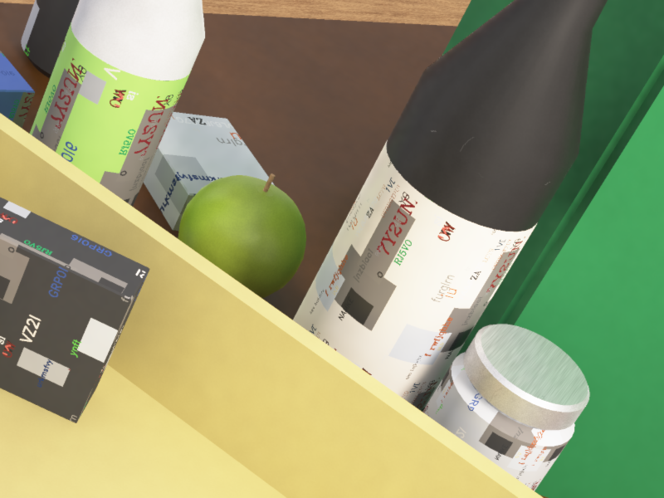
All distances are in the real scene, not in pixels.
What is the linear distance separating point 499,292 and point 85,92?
222 mm

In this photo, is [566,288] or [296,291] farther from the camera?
[296,291]

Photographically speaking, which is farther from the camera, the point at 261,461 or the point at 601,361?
the point at 601,361

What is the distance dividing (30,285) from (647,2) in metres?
0.300

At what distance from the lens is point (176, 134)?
807 mm

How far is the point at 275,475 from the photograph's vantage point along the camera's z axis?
0.622m

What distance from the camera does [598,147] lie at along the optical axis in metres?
0.624

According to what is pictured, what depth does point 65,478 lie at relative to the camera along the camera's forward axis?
573 millimetres

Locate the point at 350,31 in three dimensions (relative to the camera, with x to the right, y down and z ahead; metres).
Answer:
(0.015, -0.179, 1.139)

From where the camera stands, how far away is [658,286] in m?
0.648

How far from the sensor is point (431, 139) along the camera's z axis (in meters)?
0.579

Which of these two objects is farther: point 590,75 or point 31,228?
point 590,75

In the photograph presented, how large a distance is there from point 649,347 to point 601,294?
0.042 meters

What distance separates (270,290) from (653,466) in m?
0.217

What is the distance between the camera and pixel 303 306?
0.651 m

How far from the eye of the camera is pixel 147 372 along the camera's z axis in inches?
25.07

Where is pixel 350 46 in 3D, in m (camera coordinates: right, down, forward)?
(0.015, -0.162, 1.111)

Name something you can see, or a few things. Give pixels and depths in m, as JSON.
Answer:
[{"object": "jar", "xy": [512, 400], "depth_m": 0.587}]
